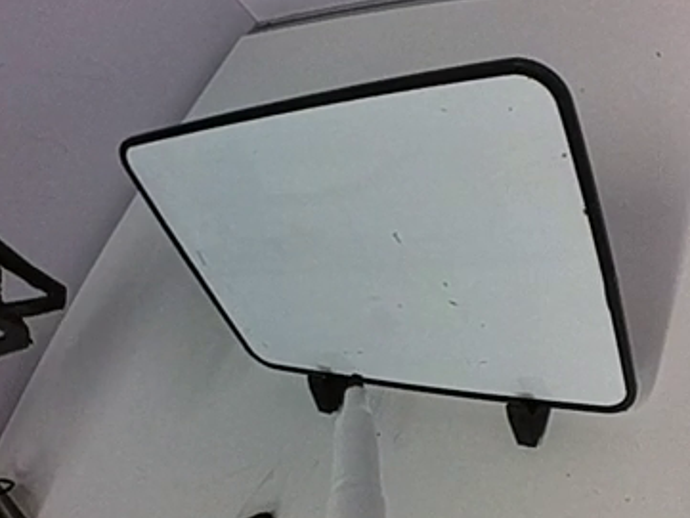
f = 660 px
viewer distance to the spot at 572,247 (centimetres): 28.2
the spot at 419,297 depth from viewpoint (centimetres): 36.0
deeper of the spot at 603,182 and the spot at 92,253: spot at 92,253
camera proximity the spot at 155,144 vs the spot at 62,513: spot at 155,144
